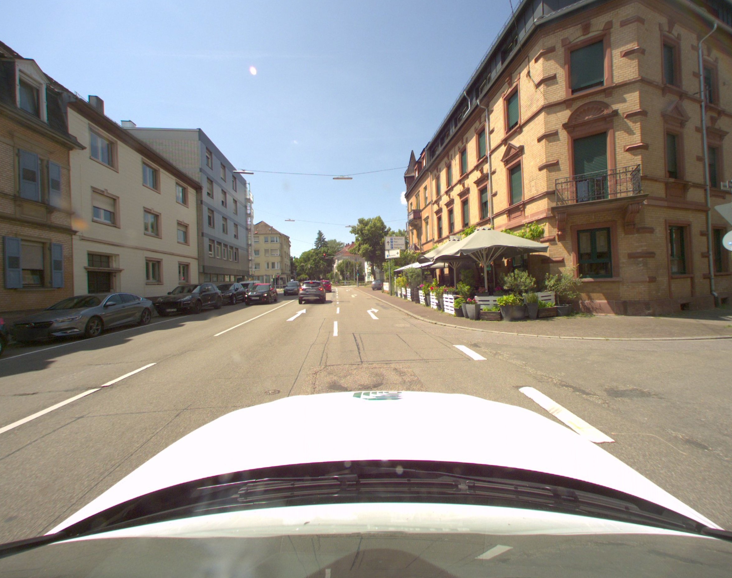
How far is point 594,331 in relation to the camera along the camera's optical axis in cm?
822

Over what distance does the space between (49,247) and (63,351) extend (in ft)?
26.3

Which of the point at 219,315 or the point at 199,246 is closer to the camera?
the point at 219,315

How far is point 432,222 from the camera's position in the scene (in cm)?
2623

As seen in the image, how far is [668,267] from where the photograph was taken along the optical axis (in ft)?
34.1

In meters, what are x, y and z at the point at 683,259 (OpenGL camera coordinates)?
(12.12, 1.11, -11.13)

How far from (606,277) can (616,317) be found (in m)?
1.60

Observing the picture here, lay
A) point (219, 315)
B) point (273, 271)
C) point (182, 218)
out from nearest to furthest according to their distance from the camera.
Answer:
point (219, 315) < point (182, 218) < point (273, 271)

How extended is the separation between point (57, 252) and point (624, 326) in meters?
21.1

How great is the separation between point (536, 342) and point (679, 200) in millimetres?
9382

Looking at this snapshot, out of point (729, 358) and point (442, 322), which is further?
point (442, 322)

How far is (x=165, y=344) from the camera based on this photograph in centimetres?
794

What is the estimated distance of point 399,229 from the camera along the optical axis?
6542 centimetres

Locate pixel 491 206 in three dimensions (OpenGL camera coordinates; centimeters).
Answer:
(681, 440, -1589)

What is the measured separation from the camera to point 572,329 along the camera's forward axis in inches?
343

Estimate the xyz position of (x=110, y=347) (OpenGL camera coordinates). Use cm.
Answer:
(-647, -146, -785)

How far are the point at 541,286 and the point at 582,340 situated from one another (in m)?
4.20

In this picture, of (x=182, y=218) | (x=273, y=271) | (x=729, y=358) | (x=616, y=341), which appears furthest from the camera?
(x=273, y=271)

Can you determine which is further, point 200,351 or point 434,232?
point 434,232

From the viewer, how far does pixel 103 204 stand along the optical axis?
51.4 feet

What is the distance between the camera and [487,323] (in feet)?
33.6

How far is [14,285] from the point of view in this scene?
441 inches

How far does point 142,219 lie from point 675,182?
26118 millimetres
